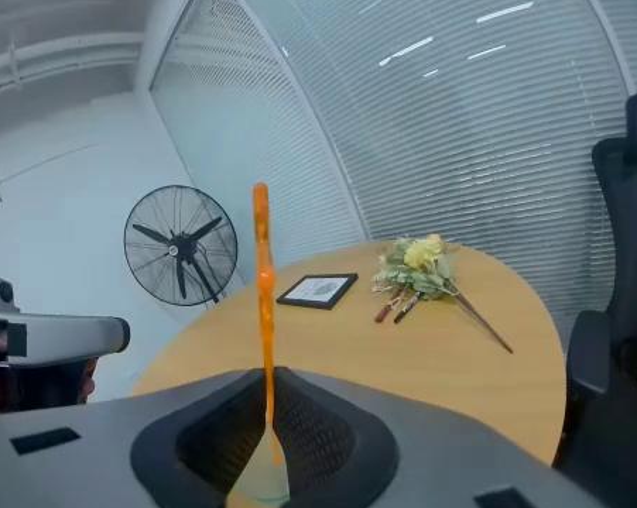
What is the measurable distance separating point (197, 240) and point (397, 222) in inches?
44.07

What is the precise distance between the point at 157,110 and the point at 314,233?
5.306ft

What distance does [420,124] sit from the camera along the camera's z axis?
2.147ft

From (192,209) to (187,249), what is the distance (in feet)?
0.845

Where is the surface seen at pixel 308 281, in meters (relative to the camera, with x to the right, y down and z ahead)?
(-0.031, 0.089, 0.688)

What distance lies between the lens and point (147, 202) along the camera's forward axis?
99.9 centimetres

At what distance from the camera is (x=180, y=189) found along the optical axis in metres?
1.042

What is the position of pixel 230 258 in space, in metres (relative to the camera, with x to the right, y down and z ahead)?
(-0.533, 0.028, 1.228)

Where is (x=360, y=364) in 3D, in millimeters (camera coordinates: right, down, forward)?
(73, 176, 323)

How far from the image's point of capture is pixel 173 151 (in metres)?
1.313

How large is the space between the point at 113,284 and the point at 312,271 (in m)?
1.398

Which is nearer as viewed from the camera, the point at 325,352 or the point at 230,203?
the point at 325,352

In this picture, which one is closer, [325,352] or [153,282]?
[325,352]

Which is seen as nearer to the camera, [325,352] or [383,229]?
[325,352]

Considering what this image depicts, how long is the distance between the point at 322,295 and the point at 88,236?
5.292 ft

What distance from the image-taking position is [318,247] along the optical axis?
3.650 feet

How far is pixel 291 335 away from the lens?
18.10 inches

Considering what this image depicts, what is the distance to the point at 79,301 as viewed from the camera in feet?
2.747

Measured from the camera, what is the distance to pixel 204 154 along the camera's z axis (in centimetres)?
120.2

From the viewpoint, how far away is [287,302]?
0.603m

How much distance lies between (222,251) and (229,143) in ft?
2.160

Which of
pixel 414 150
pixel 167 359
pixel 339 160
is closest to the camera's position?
pixel 167 359

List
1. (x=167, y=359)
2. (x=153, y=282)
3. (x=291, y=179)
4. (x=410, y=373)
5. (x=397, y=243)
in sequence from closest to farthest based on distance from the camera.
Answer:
(x=410, y=373) < (x=397, y=243) < (x=167, y=359) < (x=291, y=179) < (x=153, y=282)
